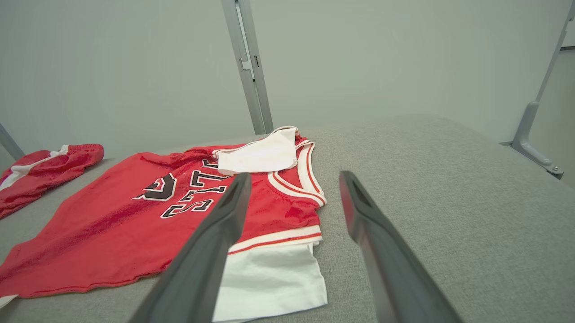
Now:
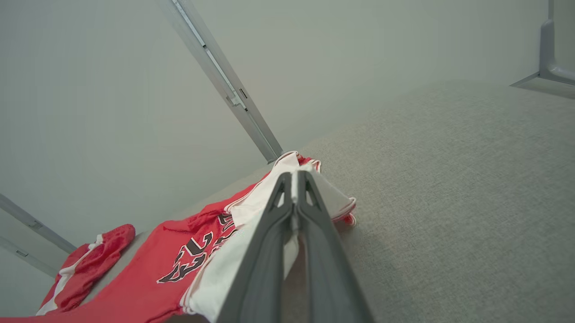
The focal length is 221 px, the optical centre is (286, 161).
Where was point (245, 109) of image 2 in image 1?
[253, 80]
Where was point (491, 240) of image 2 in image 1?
[443, 240]
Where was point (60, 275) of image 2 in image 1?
[11, 171]
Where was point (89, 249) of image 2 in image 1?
[50, 155]
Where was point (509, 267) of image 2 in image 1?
[451, 262]
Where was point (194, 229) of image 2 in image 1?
[175, 164]
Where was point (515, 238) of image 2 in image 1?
[461, 244]
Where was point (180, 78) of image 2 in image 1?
[201, 21]
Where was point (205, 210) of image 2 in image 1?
[192, 149]
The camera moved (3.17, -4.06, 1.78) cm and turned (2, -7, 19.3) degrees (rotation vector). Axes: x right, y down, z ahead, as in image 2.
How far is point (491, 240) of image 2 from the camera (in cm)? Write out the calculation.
In image 1: (443, 240)
Lens distortion: too large to triangulate
Depth by eye: about 18.1 cm
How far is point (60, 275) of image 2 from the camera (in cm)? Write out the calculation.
In image 1: (11, 171)
Lens distortion: too large to triangulate
Depth by eye: about 45.8 cm
